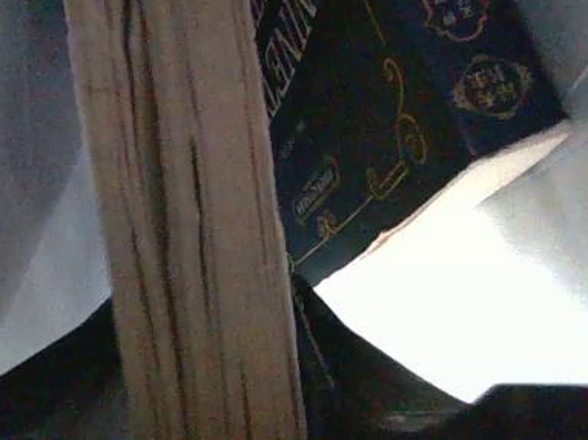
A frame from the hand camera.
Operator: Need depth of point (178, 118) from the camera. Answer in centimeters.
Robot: 8.4 cm
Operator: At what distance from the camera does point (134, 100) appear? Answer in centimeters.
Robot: 8.4 cm
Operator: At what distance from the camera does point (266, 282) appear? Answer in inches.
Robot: 3.3 in
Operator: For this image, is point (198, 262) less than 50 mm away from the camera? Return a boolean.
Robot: False
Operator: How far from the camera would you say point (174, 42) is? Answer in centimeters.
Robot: 8.5 cm
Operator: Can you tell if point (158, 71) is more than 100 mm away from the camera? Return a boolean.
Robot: False
